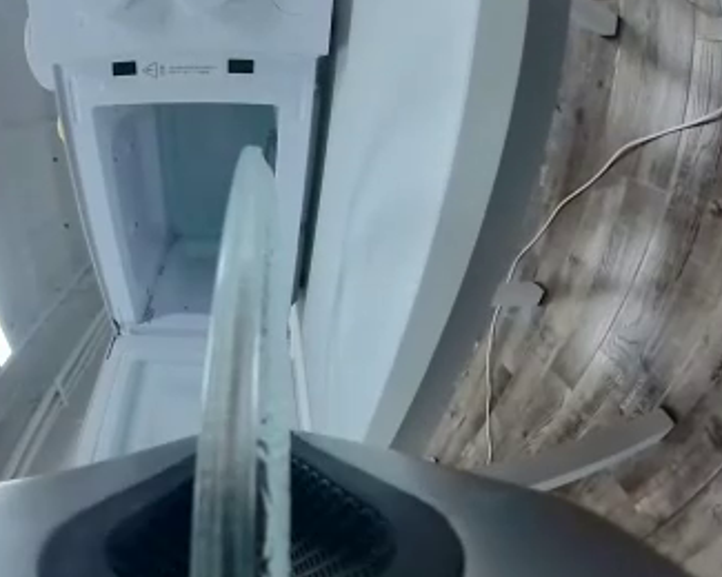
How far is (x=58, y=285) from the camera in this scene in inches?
131.06

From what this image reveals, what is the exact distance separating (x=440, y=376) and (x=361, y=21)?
25.1 centimetres

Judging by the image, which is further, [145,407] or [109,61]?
[145,407]

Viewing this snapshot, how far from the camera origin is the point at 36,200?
108.35 inches

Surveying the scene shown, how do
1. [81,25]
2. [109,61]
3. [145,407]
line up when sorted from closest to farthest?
[81,25]
[109,61]
[145,407]

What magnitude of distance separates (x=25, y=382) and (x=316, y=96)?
411.6 centimetres

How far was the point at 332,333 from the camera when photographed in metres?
0.295

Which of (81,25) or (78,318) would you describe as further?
(78,318)

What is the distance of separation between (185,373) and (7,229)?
4.098m

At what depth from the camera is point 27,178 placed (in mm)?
2533

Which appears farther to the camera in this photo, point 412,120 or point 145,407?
point 145,407

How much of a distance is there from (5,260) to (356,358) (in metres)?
4.305

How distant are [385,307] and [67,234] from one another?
5297mm

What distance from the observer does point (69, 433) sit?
8.039ft

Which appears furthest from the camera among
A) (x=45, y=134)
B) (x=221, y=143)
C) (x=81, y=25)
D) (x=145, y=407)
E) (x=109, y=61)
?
(x=45, y=134)

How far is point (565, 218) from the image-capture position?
0.887 m

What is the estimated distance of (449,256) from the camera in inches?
5.90

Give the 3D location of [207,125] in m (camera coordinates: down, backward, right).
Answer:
(-0.272, -0.471, -0.239)

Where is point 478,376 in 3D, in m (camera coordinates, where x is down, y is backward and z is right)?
(0.314, -1.233, 0.433)

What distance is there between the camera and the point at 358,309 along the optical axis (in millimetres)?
229

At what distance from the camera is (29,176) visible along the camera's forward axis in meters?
2.566

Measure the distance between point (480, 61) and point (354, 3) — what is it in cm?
17.3

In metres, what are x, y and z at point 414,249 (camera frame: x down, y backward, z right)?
(-0.018, -0.158, 0.025)
